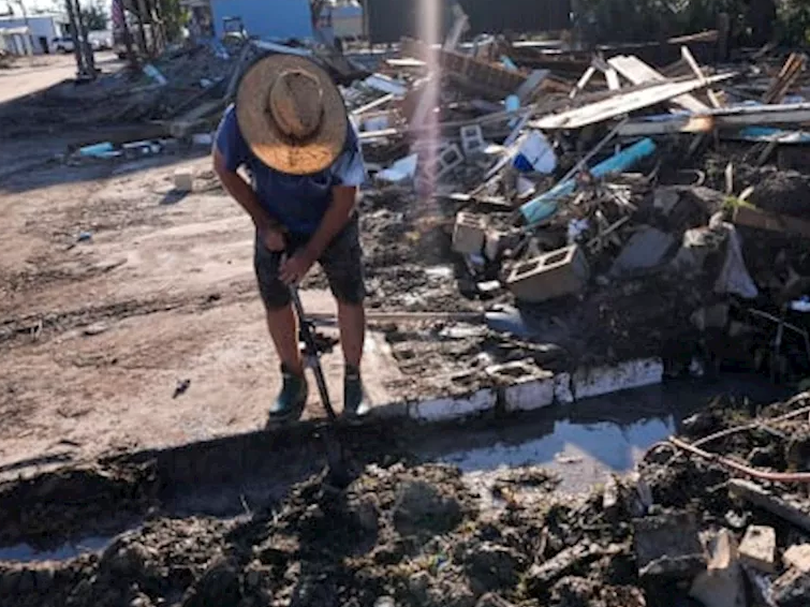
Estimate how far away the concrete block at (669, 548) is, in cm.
306.1
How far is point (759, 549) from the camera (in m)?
2.951
